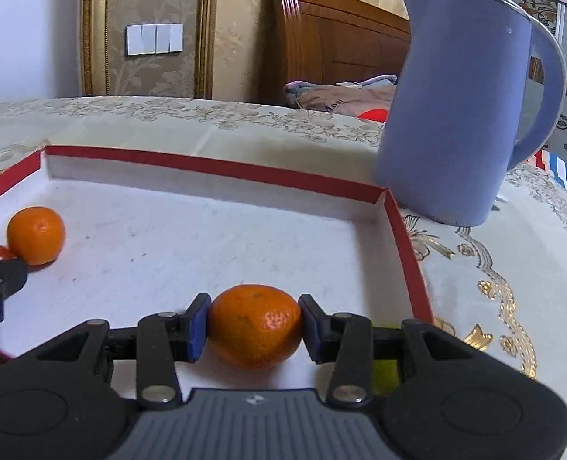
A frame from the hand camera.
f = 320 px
does pixel (500, 221) exceed 0.2 meters in distance from the camera
Answer yes or no.
Yes
what is the distance from camera to pixel (248, 118) minus the distance to pixel (215, 315)
Use a full sentence.
Relative to pixel (215, 315), pixel (248, 118) is further back by 0.338 meters.
Which is nearest the camera out of pixel (53, 100) and pixel (115, 20)? Use a full sentence.
Pixel (53, 100) and pixel (115, 20) differ in depth, and the closer of them is pixel (53, 100).
Say which is more distant from the camera: pixel (67, 136) or pixel (463, 40). Use a full sentence.
Of pixel (67, 136) and pixel (463, 40), the camera is farther from pixel (67, 136).
how far is pixel (248, 118) from pixel (115, 20) in real life
Tell me briefly.
Straight-line distance, pixel (115, 20) to pixel (248, 118): 0.599 meters.
how far apart pixel (215, 315) and pixel (53, 100)
Use a full sentence.
The Euclidean distance from pixel (215, 315) to pixel (53, 100) measures 0.646 meters.
